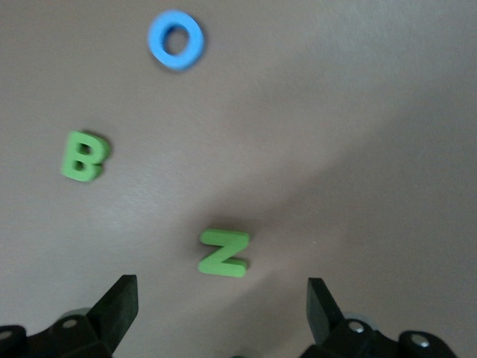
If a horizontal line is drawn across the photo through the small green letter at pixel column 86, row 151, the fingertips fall below it.
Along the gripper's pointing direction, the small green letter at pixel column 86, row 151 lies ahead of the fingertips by 0.038 meters.
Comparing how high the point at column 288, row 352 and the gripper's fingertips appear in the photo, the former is lower.
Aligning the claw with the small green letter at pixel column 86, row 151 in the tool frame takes 0.094 meters left and 0.080 meters up.
